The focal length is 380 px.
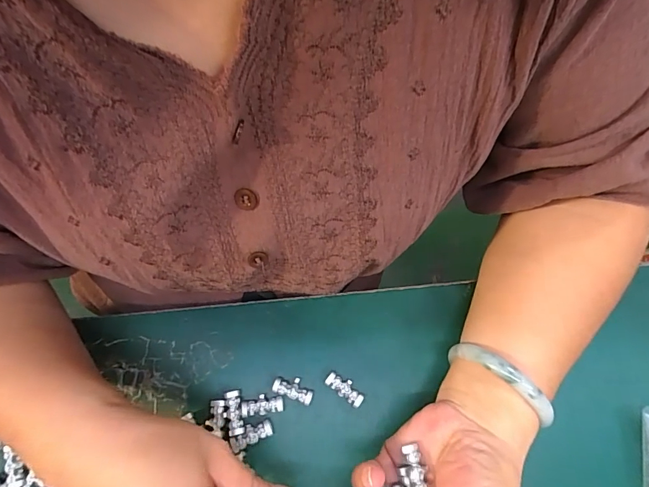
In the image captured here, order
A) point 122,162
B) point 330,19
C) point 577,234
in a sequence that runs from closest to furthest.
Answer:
1. point 330,19
2. point 122,162
3. point 577,234

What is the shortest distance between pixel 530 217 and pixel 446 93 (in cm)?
13.5

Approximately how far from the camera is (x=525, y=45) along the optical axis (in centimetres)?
17.1

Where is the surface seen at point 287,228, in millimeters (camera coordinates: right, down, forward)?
(-21, -9, 218)

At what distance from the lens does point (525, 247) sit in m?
0.260

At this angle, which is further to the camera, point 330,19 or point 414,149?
point 414,149

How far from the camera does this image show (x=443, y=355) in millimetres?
289

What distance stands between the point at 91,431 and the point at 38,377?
4.7 centimetres

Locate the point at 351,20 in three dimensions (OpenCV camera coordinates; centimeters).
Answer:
(1.2, -9.5, 16.3)

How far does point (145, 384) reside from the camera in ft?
0.948

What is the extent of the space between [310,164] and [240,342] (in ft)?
0.539

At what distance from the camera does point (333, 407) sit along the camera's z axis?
278 mm

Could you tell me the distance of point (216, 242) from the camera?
0.226 meters

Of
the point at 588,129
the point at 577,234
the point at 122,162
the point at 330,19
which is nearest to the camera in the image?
the point at 330,19

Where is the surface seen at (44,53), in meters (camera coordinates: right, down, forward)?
(-0.117, -0.079, 0.158)

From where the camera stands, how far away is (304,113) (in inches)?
7.39

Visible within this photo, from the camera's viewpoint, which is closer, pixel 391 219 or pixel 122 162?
pixel 122 162

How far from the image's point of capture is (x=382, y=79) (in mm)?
178

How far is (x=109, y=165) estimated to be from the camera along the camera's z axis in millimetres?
185

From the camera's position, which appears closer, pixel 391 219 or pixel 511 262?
pixel 391 219

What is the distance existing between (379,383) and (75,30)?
269 millimetres

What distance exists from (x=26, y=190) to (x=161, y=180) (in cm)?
6.5
